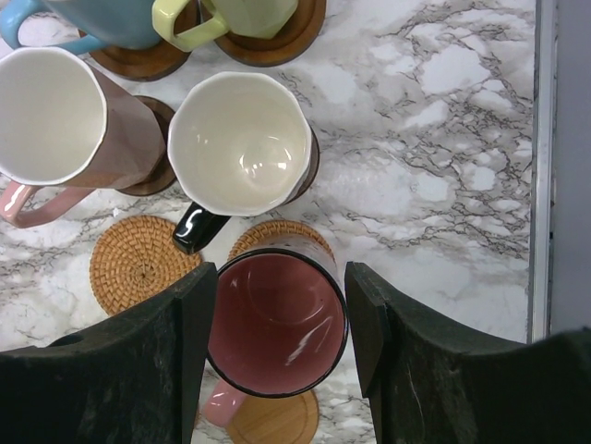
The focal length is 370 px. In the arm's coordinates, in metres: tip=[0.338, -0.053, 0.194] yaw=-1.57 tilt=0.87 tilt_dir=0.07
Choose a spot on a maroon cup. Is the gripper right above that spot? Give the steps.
Maroon cup: pixel (280, 328)
Spot straight below the gripper: (290, 255)
Gap right in the picture ≈ -0.017 m
Gap up in the picture ≈ -0.073 m
Picture right, in the arm's axes = (cos(yaw), sin(yaw)) = (cos(-1.57), sin(-1.57)) = (0.001, -1.000)
Picture up, in the arm's axes = (-sin(yaw), cos(yaw)) = (1.000, 0.001)
Move = gap right × picture right + gap up × picture up = -0.017 × (0.001, -1.000) + (-0.073) × (1.000, 0.001) = (-0.073, 0.017) m
New position = tip + move = (0.338, -0.053) + (-0.073, 0.017) = (0.265, -0.036) m
Distance to move = √((-0.073)² + 0.017²) = 0.075 m
Lined up (within 0.02 m)? 0.075 ≥ 0.02, so no
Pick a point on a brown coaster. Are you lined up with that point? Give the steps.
Brown coaster: pixel (300, 31)
Spot straight below the gripper: (290, 255)
Gap right in the picture ≈ 0.001 m
Gap up in the picture ≈ 0.180 m
Picture right, in the arm's axes = (cos(yaw), sin(yaw)) = (cos(-1.57), sin(-1.57)) = (0.001, -1.000)
Picture up, in the arm's axes = (-sin(yaw), cos(yaw)) = (1.000, 0.001)
Move = gap right × picture right + gap up × picture up = 0.001 × (0.001, -1.000) + 0.180 × (1.000, 0.001) = (0.180, -0.001) m
New position = tip + move = (0.338, -0.053) + (0.180, -0.001) = (0.518, -0.054) m
Distance to move = √(0.180² + (-0.001)²) = 0.180 m
Lined up (within 0.02 m)? 0.180 ≥ 0.02, so no
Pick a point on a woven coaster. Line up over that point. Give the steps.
Woven coaster: pixel (271, 228)
Spot straight below the gripper: (290, 255)
Gap right in the picture ≈ -0.025 m
Gap up in the picture ≈ 0.012 m
Picture right, in the arm's axes = (cos(yaw), sin(yaw)) = (cos(-1.57), sin(-1.57)) = (0.001, -1.000)
Picture up, in the arm's axes = (-sin(yaw), cos(yaw)) = (1.000, 0.001)
Move = gap right × picture right + gap up × picture up = -0.025 × (0.001, -1.000) + 0.012 × (1.000, 0.001) = (0.012, 0.025) m
New position = tip + move = (0.338, -0.053) + (0.012, 0.025) = (0.350, -0.028) m
Distance to move = √(0.012² + 0.025²) = 0.028 m
Lined up before moving (within 0.02 m)? 0.028 ≥ 0.02, so no
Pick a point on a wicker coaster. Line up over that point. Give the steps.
Wicker coaster: pixel (136, 261)
Spot straight below the gripper: (290, 255)
Gap right in the picture ≈ -0.151 m
Gap up in the picture ≈ -0.018 m
Picture right, in the arm's axes = (cos(yaw), sin(yaw)) = (cos(-1.57), sin(-1.57)) = (0.001, -1.000)
Picture up, in the arm's axes = (-sin(yaw), cos(yaw)) = (1.000, 0.001)
Move = gap right × picture right + gap up × picture up = -0.151 × (0.001, -1.000) + (-0.018) × (1.000, 0.001) = (-0.018, 0.151) m
New position = tip + move = (0.338, -0.053) + (-0.018, 0.151) = (0.320, 0.098) m
Distance to move = √((-0.018)² + 0.151²) = 0.152 m
Lined up before moving (within 0.02 m)? 0.152 ≥ 0.02, so no
